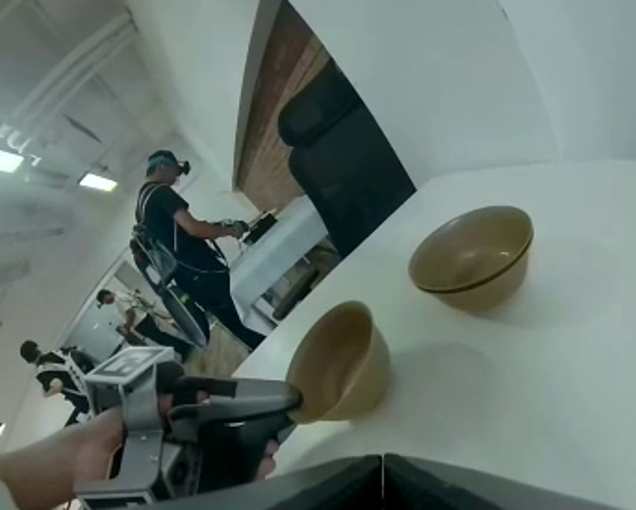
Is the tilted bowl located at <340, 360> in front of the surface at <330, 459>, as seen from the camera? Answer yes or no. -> No
